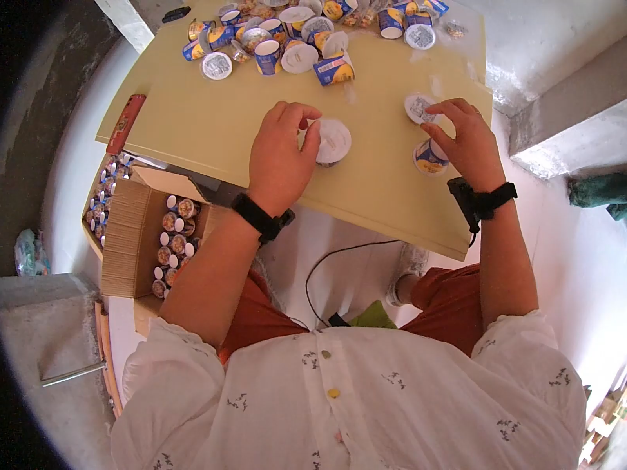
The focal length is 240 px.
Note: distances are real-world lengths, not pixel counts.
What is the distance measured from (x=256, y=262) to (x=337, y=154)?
568 millimetres

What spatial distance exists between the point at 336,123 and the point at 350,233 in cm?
51.6

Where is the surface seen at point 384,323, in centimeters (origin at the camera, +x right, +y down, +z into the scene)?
(15.4, 19.9, 49.7)

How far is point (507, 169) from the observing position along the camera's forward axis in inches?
32.05

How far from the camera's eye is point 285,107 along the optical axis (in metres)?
0.26

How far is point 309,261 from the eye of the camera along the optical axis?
2.663 ft

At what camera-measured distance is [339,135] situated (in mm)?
331

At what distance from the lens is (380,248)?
0.80 metres

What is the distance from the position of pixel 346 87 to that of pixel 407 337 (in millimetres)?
426

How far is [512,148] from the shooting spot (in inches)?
30.17

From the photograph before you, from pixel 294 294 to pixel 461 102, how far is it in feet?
2.38

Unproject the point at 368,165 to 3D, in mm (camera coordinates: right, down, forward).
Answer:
(91, -118, 387)

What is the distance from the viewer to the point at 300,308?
79.2 cm

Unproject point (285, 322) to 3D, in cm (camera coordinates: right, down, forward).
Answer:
(-5.6, 16.3, 42.9)

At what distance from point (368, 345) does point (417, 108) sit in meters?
0.39

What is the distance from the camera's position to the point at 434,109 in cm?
28.4

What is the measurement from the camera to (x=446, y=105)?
0.879 ft
